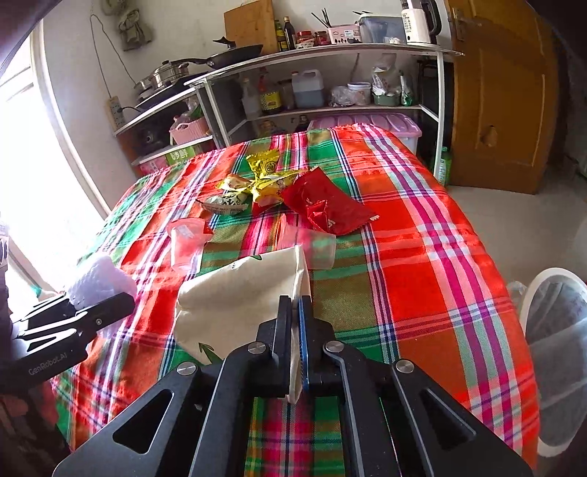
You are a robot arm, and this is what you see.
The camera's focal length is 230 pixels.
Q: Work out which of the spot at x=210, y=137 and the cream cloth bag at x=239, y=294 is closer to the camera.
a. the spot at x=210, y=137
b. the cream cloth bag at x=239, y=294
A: b
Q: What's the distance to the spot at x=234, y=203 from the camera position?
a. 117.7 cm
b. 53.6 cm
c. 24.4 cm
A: c
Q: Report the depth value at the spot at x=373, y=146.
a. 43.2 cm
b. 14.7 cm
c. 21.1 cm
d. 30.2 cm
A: d
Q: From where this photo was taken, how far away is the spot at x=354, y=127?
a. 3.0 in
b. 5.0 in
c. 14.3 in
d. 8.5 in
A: c
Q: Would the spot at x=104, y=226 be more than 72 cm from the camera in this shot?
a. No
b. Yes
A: a
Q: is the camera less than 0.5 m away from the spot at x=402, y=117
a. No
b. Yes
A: a
